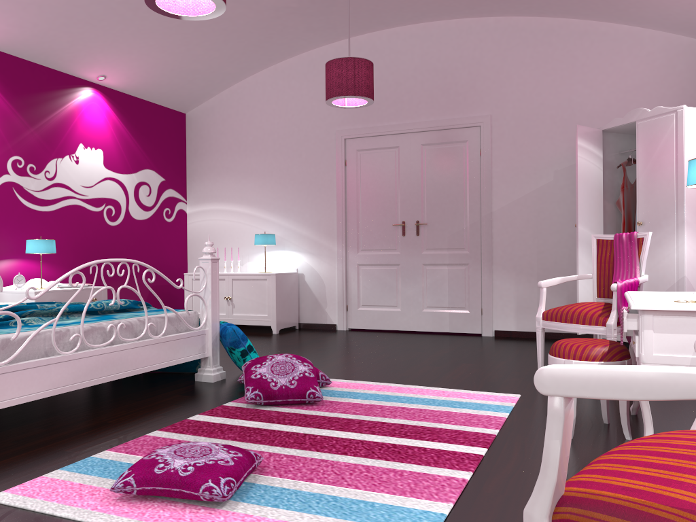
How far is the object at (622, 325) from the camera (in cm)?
227.3
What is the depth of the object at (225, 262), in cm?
661.5
